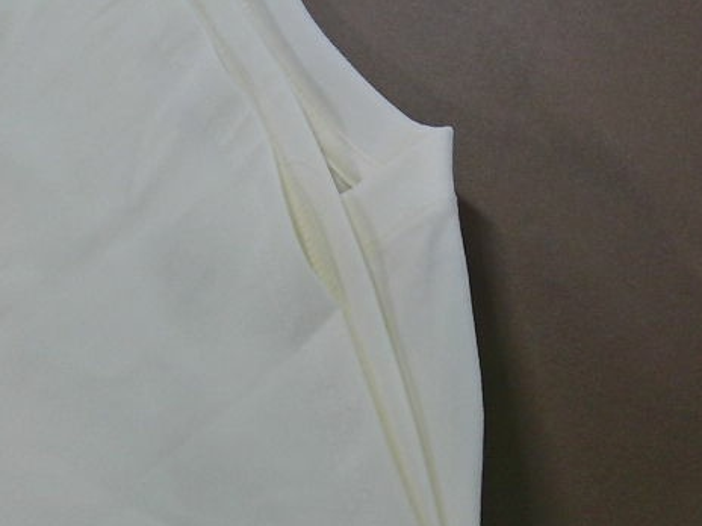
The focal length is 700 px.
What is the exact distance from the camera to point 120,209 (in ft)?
0.883

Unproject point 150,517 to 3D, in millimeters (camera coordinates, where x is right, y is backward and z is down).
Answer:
(-69, -249, 89)

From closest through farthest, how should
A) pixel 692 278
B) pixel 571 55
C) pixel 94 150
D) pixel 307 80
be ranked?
1. pixel 692 278
2. pixel 571 55
3. pixel 307 80
4. pixel 94 150

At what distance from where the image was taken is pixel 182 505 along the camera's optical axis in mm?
245

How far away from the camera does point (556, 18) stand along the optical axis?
8.80 inches

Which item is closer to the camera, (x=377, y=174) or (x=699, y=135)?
(x=699, y=135)

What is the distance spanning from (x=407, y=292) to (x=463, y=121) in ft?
0.202

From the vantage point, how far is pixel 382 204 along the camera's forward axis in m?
0.230

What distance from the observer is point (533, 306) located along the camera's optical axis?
21.5cm

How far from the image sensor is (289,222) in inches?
9.60

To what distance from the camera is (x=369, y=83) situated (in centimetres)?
24.2

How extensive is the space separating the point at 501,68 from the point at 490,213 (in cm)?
4.9

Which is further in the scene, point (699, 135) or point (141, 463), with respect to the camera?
point (141, 463)

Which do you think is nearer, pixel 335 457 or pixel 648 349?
pixel 648 349

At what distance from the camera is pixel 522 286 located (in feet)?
0.711

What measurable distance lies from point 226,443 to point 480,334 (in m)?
0.095

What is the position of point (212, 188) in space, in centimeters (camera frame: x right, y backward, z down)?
(-5.0, -25.6, -2.7)

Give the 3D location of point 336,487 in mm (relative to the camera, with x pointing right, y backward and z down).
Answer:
(-4, -224, 72)

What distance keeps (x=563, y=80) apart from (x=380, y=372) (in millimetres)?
109

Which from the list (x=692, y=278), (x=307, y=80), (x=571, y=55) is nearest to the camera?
(x=692, y=278)

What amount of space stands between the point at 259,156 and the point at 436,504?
5.33 inches

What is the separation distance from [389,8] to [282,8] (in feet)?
0.134

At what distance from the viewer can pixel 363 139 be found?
0.239m
